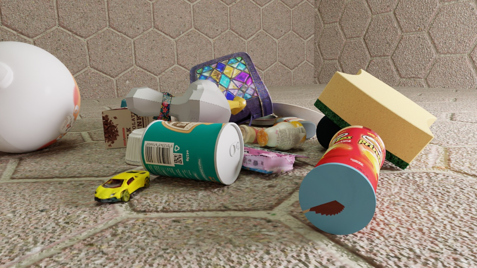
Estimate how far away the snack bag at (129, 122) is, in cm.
89.9
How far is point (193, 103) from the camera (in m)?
0.70
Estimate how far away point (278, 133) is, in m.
0.72
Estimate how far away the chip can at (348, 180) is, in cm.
46.0
